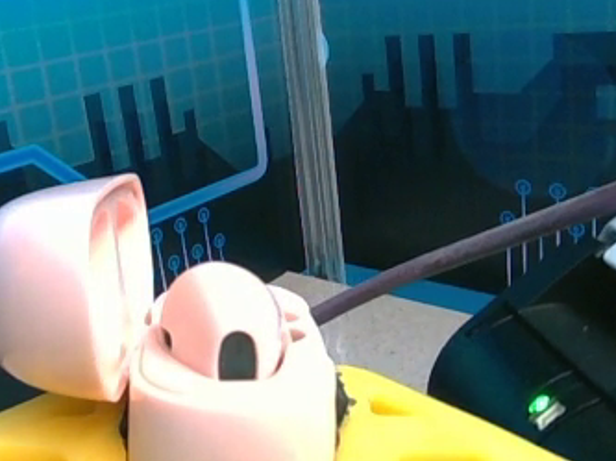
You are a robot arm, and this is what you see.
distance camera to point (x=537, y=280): 0.202 meters
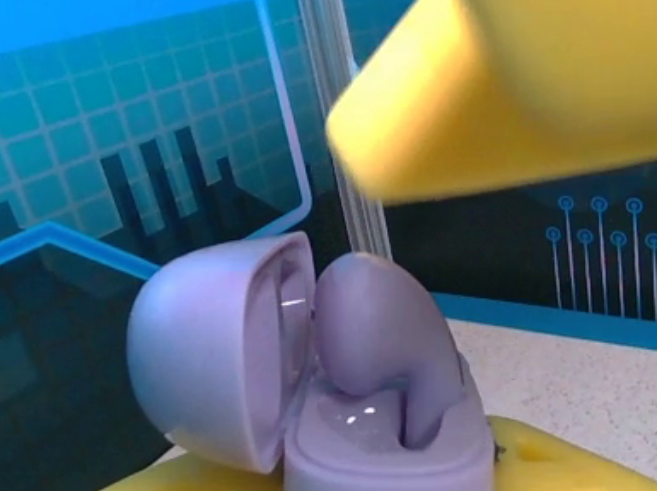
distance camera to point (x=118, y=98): 0.619 meters
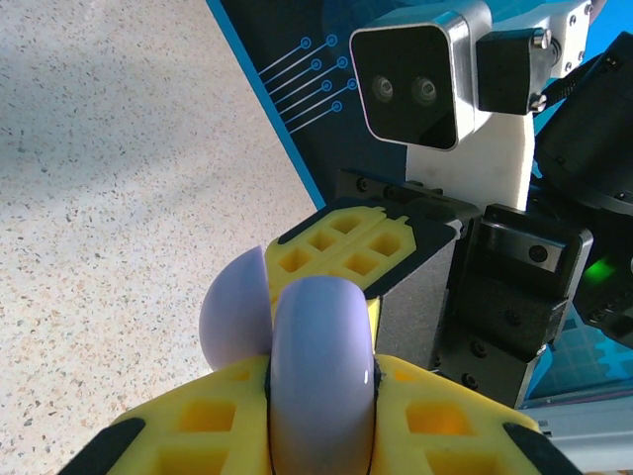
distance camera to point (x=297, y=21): 0.605 meters
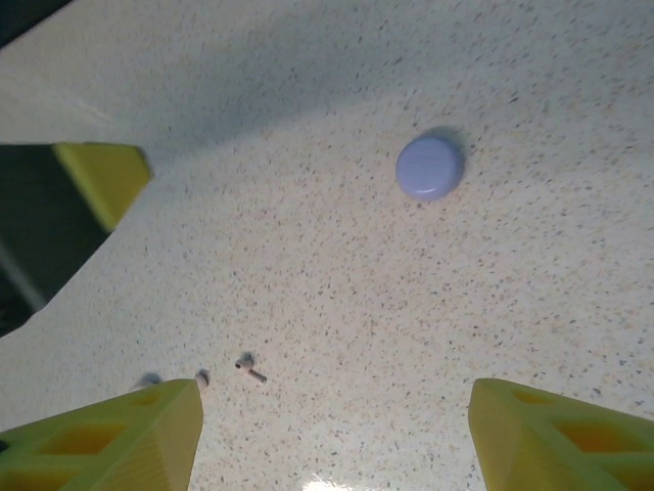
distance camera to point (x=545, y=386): 0.260 meters
